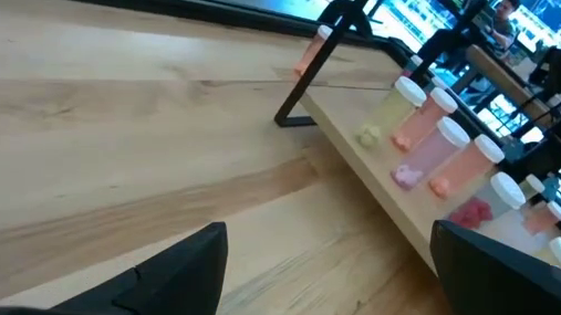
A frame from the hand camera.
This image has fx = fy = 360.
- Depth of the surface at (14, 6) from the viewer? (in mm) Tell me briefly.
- In camera coordinates, the surface at (14, 6) has a depth of 263 mm.
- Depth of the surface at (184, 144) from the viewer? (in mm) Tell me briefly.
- In camera coordinates, the surface at (184, 144) has a depth of 258 mm.
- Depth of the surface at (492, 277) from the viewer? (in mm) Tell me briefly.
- In camera coordinates, the surface at (492, 277) has a depth of 74 mm.
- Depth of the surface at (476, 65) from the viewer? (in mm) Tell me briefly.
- In camera coordinates, the surface at (476, 65) has a depth of 1679 mm.
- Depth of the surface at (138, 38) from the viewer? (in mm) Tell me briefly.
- In camera coordinates, the surface at (138, 38) has a depth of 314 mm.
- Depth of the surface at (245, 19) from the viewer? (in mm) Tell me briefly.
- In camera coordinates, the surface at (245, 19) has a depth of 432 mm.
